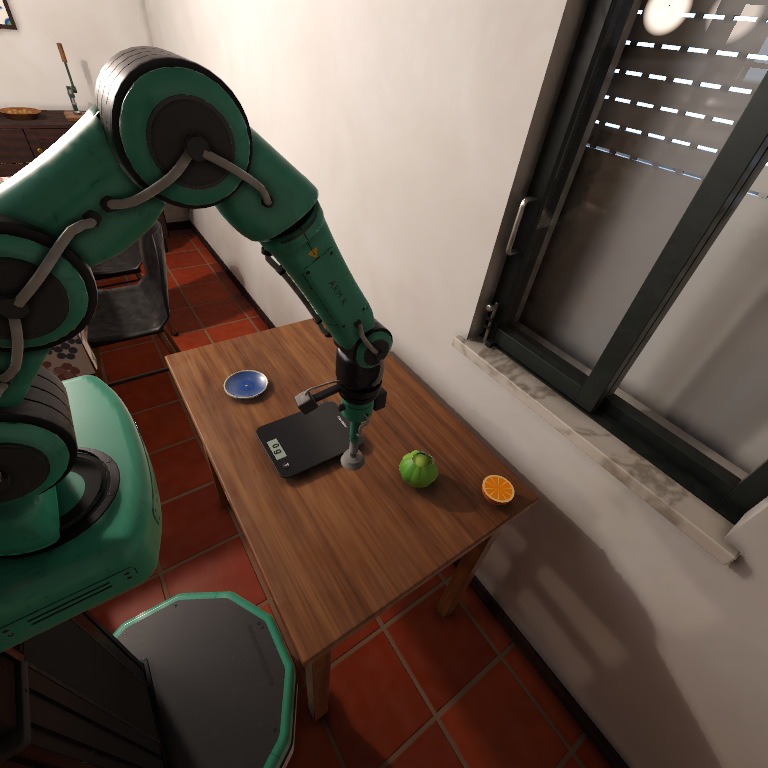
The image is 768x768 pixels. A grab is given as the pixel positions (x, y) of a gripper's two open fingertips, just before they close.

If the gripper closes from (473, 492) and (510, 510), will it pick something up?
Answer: Yes

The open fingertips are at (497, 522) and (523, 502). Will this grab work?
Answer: No

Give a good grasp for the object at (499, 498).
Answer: [[476, 485], [513, 505]]

